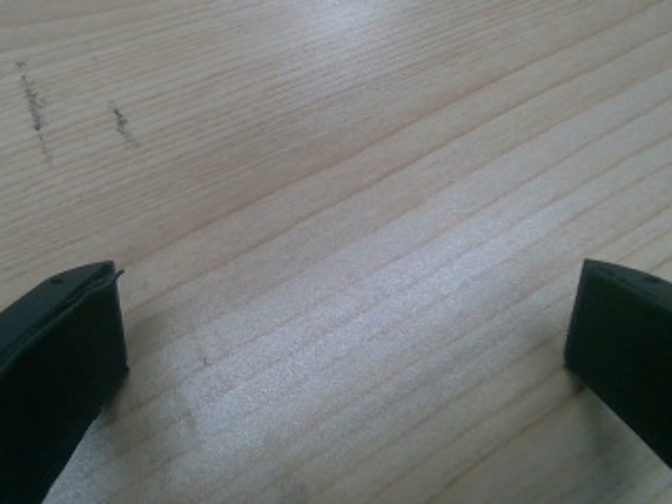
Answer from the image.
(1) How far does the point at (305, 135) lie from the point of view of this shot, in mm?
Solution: 123
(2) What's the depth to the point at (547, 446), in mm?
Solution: 93
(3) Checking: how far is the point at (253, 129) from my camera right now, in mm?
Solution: 123
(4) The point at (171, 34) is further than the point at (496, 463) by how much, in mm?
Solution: 46
